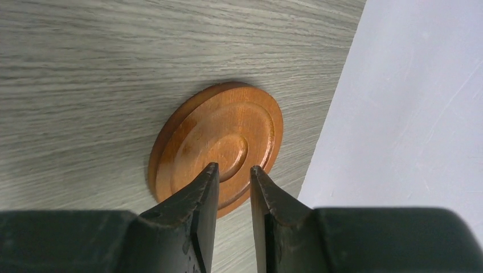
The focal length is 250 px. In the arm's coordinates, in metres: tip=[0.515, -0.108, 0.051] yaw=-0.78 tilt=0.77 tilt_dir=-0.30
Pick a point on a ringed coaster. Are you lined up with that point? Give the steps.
Ringed coaster: pixel (224, 129)
Going straight down, the gripper lands at: (210, 152)
Offset right in the image: about 0.011 m
Offset up in the image: about 0.013 m
Image right, in the arm's axes = (cos(yaw), sin(yaw)) = (cos(-0.78), sin(-0.78)) = (0.711, -0.703)
Image up, in the arm's axes = (-sin(yaw), cos(yaw)) = (0.703, 0.711)
Move = offset right * image right + offset up * image up = 0.011 * (0.711, -0.703) + 0.013 * (0.703, 0.711) = (0.017, 0.002) m
New position = tip + move = (0.515, -0.108) + (0.017, 0.002) = (0.532, -0.106) m
Distance to move = sqrt(0.017^2 + 0.002^2) = 0.017 m
Lined up (within 0.02 m)? 0.017 < 0.02, so yes
